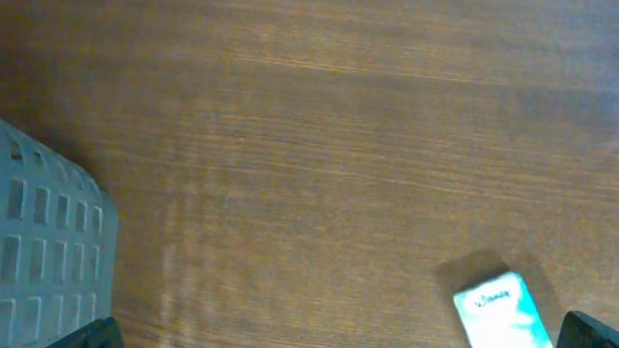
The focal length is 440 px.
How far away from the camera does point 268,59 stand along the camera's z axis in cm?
43.7

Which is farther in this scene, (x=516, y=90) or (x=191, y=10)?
(x=191, y=10)

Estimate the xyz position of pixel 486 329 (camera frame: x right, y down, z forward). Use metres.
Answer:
(0.135, 0.118, 0.323)

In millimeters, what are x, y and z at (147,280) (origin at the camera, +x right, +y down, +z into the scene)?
(-143, 95, 403)

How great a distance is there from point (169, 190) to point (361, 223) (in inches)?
7.09

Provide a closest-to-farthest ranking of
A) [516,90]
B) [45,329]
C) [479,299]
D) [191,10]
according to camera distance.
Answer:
[45,329]
[479,299]
[516,90]
[191,10]

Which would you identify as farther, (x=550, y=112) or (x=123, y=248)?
(x=123, y=248)

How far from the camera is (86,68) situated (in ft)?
1.527

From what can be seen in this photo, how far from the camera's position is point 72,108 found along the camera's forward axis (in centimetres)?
45.7

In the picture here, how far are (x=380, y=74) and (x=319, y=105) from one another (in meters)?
0.065

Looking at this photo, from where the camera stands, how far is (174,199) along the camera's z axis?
417 millimetres

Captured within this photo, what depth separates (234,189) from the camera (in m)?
0.410

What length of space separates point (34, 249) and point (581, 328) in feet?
1.025

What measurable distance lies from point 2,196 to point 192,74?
22.0 centimetres

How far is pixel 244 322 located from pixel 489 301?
0.203 meters

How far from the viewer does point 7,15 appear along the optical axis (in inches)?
19.55

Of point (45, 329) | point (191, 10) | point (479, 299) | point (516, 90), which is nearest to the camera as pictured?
point (45, 329)

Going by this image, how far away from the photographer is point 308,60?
430 millimetres

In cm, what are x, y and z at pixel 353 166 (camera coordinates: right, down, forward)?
(4.0, -0.7, 39.8)

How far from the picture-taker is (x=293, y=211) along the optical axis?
0.397 metres

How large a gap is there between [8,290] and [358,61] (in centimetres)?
32.1

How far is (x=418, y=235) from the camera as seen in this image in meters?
0.374

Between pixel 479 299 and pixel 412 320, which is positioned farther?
pixel 412 320
